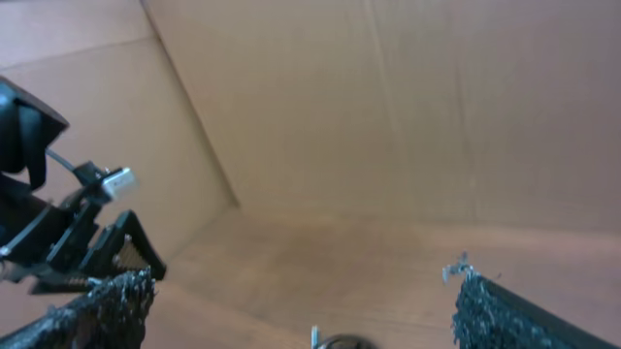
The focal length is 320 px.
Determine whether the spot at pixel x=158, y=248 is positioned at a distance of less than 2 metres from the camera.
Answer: Yes
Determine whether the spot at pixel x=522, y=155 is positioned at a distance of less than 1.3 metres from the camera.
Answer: Yes
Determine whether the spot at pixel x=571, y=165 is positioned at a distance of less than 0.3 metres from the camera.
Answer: No
